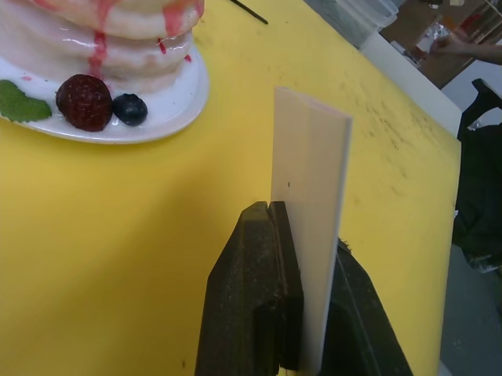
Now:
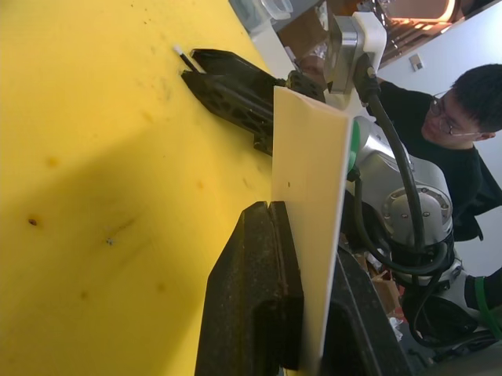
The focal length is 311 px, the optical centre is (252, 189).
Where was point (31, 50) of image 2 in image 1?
[225, 127]
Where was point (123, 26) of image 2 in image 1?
[267, 86]
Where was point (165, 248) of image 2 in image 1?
hidden
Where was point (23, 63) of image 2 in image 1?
[223, 138]
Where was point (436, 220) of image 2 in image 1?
out of view
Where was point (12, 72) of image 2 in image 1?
[220, 145]
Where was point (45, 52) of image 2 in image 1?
[231, 126]
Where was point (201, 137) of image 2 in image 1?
hidden
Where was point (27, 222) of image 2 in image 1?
hidden
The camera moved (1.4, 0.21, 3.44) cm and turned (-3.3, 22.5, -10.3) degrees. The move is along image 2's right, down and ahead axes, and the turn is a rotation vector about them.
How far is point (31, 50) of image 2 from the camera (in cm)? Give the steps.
Match in image 1: (225, 127)
Lens distortion: small
Corrected for the turn = (225, 127) rotated by (3.3, -22.5, 10.3) degrees = (105, 83)
Shift in x = 105 - 31 = 74 px
Pixels from centre = 105 - 252 = -147 px
Depth = (focal length * move right - pixels from centre * move ahead) / shift = (311 * 1.4 - (-147) * 3.44) / 74 = (435.4 - (-505.68)) / 74 = 941.08 / 74 = 12.7 cm
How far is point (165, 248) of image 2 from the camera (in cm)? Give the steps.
Match in image 1: hidden, so can't triangulate
Estimated depth: about 13.9 cm
